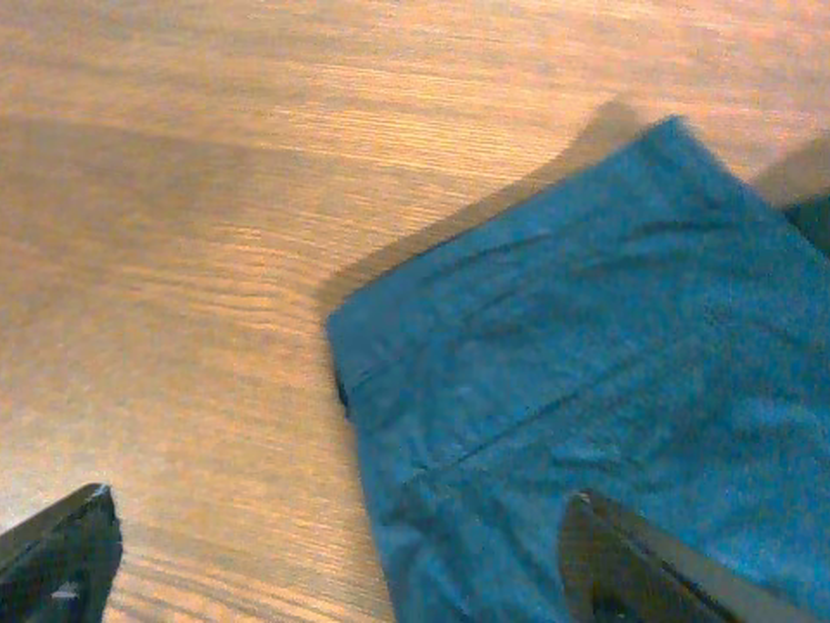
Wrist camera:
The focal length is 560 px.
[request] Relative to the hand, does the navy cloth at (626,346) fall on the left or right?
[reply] Right
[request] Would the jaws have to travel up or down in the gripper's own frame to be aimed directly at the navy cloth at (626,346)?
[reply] Down
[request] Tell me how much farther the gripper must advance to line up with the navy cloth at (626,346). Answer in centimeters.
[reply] 16.3 cm
